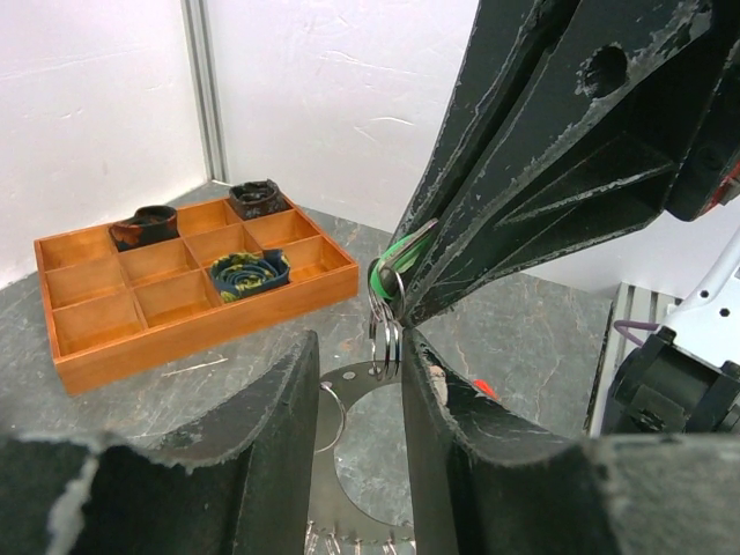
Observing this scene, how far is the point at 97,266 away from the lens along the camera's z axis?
0.622 m

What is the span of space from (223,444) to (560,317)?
63.0 cm

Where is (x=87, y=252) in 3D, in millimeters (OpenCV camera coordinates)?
(-390, -34, 681)

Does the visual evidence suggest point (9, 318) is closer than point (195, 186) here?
Yes

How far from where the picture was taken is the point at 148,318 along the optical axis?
59.8 cm

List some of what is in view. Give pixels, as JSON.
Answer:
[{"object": "keyring", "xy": [385, 335]}]

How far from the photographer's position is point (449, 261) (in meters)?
0.126

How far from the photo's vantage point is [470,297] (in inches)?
26.19

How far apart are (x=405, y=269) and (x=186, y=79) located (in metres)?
0.846

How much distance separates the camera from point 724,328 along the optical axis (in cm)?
35.8

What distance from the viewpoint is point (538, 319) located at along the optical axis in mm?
635

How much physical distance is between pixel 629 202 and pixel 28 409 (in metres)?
0.558

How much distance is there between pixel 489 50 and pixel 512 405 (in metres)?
0.464

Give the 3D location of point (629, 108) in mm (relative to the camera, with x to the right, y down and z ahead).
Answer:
(62, -41, 120)

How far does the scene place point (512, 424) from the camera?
0.079 m

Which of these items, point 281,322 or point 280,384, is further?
point 281,322

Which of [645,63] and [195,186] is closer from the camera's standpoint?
[645,63]

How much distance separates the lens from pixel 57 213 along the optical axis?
0.708 m
